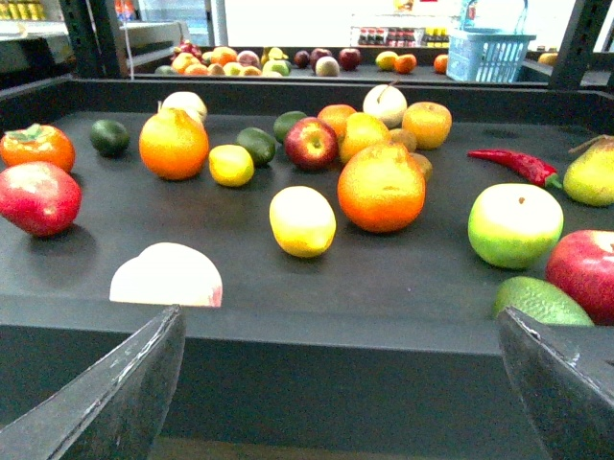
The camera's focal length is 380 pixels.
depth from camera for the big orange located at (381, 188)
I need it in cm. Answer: 40.0 centimeters
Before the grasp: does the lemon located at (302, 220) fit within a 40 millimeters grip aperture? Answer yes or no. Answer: no
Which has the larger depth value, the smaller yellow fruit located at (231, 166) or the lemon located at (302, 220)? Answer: the smaller yellow fruit
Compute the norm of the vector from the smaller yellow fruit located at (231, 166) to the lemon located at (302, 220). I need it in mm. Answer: 204 millimeters
